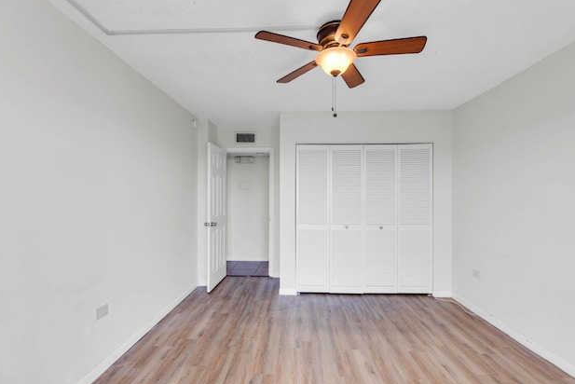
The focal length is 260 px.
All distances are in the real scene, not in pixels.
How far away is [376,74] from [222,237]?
318cm

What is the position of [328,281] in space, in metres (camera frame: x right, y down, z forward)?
(0.56, 1.22, 3.56)

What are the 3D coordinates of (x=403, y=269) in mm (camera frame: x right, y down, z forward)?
(1565, 1052, 3532)

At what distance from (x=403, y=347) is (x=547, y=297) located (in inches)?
49.6

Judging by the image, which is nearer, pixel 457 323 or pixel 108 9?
pixel 108 9

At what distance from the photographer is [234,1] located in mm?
1532

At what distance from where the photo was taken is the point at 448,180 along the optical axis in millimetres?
3522

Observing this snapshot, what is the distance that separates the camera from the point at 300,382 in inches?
75.1

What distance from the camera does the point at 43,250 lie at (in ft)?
5.00

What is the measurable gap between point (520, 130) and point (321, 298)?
284cm

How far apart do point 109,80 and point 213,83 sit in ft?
3.03

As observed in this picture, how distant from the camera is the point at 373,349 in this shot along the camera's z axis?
2336 millimetres

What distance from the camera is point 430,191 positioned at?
352 centimetres

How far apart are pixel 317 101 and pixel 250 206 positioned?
2.78 metres

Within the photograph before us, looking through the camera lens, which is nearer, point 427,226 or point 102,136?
point 102,136

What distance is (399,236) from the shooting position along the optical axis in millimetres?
3529

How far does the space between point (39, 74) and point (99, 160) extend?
0.65m

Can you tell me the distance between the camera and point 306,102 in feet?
10.6

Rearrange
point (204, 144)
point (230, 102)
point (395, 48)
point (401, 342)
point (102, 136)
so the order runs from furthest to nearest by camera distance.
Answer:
point (204, 144)
point (230, 102)
point (401, 342)
point (102, 136)
point (395, 48)

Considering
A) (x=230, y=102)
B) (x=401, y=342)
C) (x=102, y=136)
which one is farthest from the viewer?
(x=230, y=102)

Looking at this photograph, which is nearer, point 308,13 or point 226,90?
point 308,13

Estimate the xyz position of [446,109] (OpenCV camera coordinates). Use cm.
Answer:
(213, -110, 348)

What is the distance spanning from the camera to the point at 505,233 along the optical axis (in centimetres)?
264
